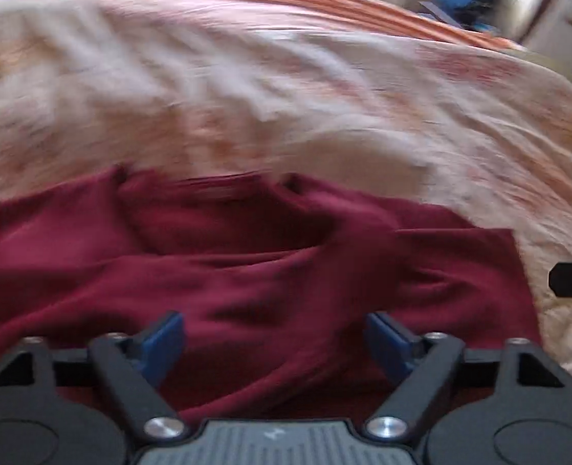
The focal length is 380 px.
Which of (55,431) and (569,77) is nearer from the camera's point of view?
(55,431)

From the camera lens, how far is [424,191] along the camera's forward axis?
0.40 metres

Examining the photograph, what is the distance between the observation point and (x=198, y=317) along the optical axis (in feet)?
0.75

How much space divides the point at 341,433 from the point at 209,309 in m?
0.18

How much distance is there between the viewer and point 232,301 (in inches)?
9.54

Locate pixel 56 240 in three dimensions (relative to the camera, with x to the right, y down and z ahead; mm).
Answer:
(-156, 6, 224)

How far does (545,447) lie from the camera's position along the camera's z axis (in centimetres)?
4.7

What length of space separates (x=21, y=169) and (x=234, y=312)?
227 millimetres

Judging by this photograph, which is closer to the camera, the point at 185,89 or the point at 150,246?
the point at 150,246

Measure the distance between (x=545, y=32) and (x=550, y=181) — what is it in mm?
1523

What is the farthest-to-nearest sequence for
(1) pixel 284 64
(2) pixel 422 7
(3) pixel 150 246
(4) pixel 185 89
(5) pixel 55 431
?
1. (2) pixel 422 7
2. (1) pixel 284 64
3. (4) pixel 185 89
4. (3) pixel 150 246
5. (5) pixel 55 431

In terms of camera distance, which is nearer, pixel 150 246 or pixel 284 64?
pixel 150 246

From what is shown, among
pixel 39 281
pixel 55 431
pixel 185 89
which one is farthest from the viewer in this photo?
pixel 185 89

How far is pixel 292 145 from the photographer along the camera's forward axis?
14.75 inches

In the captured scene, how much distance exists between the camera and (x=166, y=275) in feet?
0.78

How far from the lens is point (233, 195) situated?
309mm

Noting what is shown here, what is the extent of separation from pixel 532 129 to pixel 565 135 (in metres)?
0.09

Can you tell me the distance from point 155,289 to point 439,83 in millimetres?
617

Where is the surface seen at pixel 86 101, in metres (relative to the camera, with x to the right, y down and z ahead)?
(-0.200, -0.131, 0.327)

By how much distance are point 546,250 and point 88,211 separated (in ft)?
1.59

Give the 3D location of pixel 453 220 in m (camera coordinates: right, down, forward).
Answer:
(0.169, -0.012, 0.357)

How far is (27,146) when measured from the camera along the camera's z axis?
0.28m

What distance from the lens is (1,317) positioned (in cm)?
18.3
